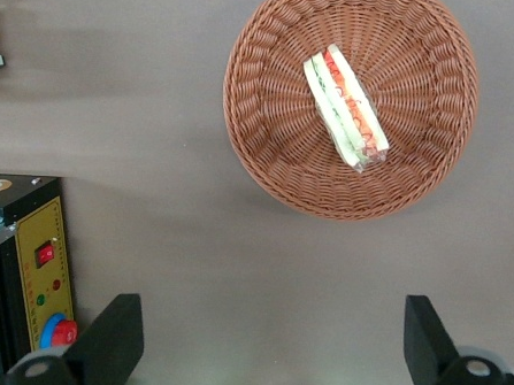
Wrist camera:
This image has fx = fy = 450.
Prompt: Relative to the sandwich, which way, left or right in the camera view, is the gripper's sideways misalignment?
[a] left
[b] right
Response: [a] left

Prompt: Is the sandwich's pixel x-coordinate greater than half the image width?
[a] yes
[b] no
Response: [a] yes

